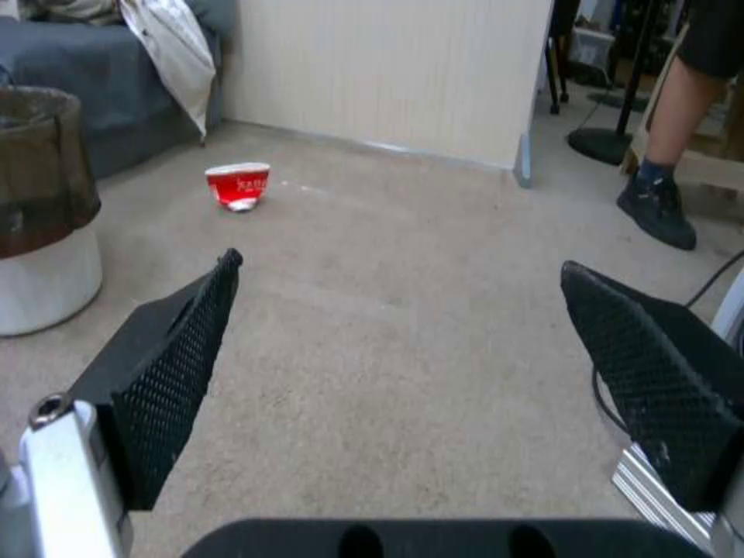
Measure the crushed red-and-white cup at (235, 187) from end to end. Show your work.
Real size ≈ 13.7 cm
Edge pixels: (209, 187), (266, 187)
Size in the image = 266 - 209 = 57 px
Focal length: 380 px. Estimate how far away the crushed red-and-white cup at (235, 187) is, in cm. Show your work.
Distance from the camera = focal length · real size / size in the image = 380 · 13.7 / 57 = 91.3 cm
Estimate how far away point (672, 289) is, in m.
0.85
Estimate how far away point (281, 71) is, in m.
1.43
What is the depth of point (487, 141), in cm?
135.6
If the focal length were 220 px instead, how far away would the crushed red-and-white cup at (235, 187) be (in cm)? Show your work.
Distance from the camera = focal length · real size / size in the image = 220 · 13.7 / 57 = 52.9 cm
